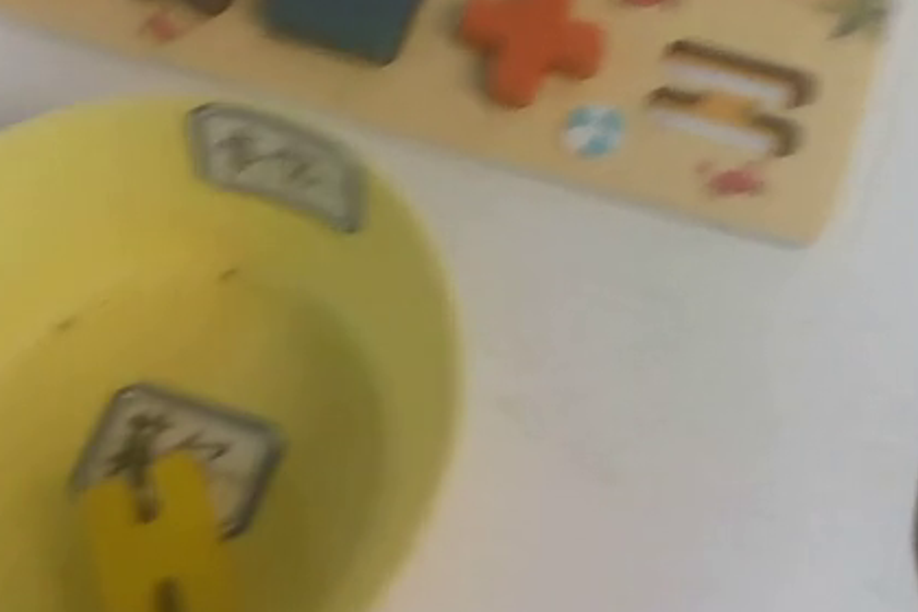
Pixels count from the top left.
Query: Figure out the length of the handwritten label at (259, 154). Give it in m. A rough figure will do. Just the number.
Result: 0.04
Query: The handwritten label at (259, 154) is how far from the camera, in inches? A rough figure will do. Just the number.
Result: 10
